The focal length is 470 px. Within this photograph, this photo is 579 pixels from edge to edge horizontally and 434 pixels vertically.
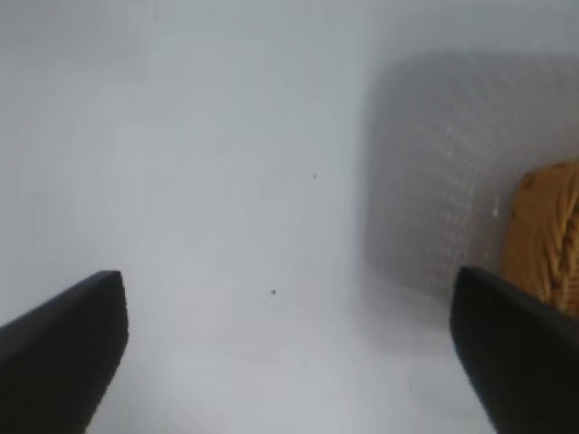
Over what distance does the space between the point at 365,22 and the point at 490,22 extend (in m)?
0.071

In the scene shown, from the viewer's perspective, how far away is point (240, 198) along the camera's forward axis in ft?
0.922

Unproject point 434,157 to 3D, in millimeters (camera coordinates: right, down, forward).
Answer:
(84, -28, 282)

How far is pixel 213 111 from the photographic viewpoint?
266 mm

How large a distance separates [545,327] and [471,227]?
21.8cm

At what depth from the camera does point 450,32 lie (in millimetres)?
263

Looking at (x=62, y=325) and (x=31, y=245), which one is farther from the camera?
(x=31, y=245)

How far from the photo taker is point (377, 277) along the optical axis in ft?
0.989

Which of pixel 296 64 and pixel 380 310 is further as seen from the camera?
pixel 380 310

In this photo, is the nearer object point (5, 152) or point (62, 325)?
point (62, 325)

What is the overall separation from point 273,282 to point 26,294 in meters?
0.151

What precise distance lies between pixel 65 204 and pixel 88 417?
19.6 cm

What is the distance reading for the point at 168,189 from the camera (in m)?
0.276

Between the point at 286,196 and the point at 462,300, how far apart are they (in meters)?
0.173

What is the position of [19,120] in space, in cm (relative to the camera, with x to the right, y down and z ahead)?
(-15.2, -4.7, 26.0)

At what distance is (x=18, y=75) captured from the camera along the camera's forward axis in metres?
0.254

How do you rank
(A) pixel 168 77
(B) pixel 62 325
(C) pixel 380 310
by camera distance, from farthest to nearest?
(C) pixel 380 310 > (A) pixel 168 77 > (B) pixel 62 325

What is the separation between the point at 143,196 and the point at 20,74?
0.297 ft

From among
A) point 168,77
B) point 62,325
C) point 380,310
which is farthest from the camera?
point 380,310

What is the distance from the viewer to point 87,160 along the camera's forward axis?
0.881 feet

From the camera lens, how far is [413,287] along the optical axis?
1.001 feet

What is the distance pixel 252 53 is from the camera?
0.850 ft

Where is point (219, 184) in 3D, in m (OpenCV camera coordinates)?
(-0.045, -0.012, 0.278)
